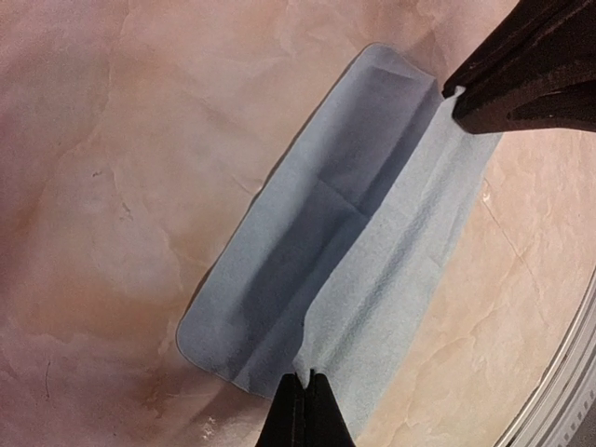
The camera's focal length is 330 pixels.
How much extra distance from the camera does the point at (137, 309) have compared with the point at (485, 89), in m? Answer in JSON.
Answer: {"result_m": 0.020}
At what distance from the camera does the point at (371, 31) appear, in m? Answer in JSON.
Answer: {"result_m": 0.111}
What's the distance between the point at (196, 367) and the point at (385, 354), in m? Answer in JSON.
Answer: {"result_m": 0.068}
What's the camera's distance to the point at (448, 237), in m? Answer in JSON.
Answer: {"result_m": 0.121}
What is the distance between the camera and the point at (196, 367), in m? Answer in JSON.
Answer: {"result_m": 0.097}
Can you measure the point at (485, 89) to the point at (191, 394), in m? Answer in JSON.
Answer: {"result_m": 0.129}
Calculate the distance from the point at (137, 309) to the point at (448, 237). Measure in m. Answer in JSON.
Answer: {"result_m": 0.115}
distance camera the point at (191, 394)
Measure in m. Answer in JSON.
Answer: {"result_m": 0.097}
